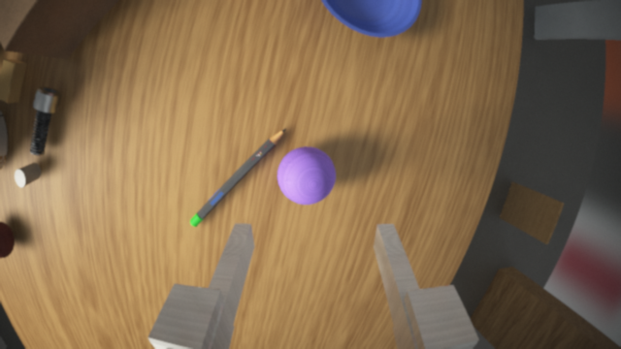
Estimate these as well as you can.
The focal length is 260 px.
Which is closer to the gripper's jaws: the bolt, or the pencil? The nearer one: the pencil.
alignment move for the ball at (307, 175)? I need it in centimeters. Needs 0.5 cm to the left and 0.7 cm up to point at the ball at (307, 175).
Is the cap leftward or rightward of the gripper? Easy: left.
